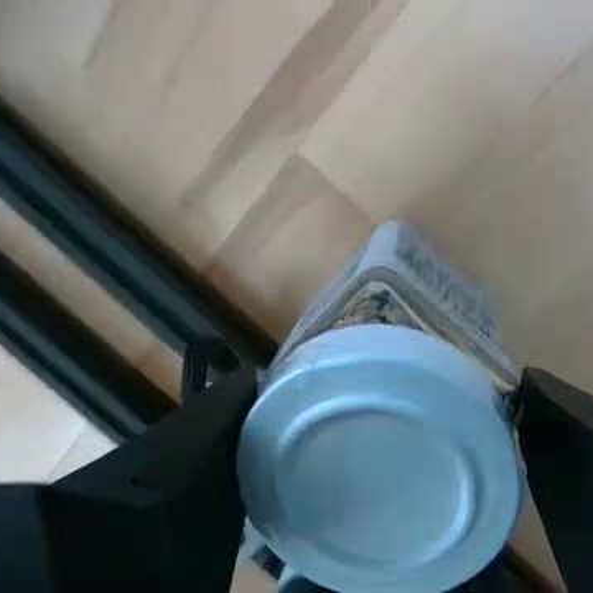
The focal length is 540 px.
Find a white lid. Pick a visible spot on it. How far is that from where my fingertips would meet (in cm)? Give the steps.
Where the fingertips would meet: pixel (372, 395), depth ~ 11.0 cm
White lid: pixel (378, 470), depth ~ 8.1 cm
Forward = object depth - fingertip depth = 8.1 - 11.0 = -2.9 cm
Right of the fingertips ~ -0.2 cm
Down from the fingertips ~ 0.7 cm
Total distance = sqrt(forward**2 + right**2 + down**2) = sqrt((-2.9)**2 + (-0.2)**2 + 0.7**2) = 3.0 cm
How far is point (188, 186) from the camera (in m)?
0.19
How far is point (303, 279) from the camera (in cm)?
18.9
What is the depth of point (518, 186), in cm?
16.1
